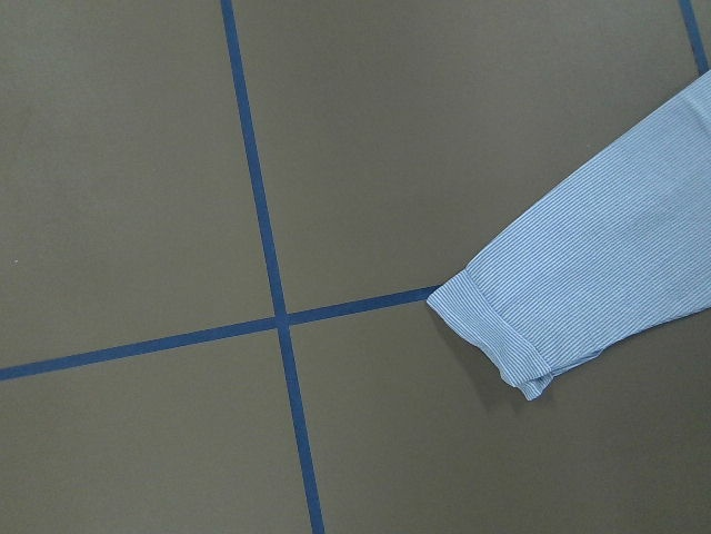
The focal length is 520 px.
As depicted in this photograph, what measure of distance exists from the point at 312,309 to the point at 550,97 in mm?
274

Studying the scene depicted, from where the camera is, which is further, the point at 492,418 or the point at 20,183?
the point at 20,183

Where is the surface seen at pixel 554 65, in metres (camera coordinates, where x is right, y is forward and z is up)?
(0.173, 0.448, 0.178)

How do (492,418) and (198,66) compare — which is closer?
(492,418)

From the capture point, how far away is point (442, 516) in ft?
1.365

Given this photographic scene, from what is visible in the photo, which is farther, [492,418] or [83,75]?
[83,75]

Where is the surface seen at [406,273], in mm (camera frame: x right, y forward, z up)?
(42, 435, -2)

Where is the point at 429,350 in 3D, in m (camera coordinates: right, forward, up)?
(0.061, 0.429, -0.067)

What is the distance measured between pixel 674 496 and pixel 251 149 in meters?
0.451

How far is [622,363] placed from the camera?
1.388 feet

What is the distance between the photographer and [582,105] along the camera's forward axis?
1.457ft

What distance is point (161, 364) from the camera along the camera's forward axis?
434 millimetres

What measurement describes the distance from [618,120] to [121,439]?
1.636ft

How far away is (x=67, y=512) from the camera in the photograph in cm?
42.5

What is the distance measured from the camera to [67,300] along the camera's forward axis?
17.35 inches

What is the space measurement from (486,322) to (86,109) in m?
0.392

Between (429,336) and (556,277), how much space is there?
115 mm

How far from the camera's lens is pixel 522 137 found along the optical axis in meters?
0.443

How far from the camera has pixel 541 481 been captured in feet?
1.365

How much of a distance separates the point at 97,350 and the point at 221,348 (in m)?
0.106

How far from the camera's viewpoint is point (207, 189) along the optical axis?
44.6 centimetres
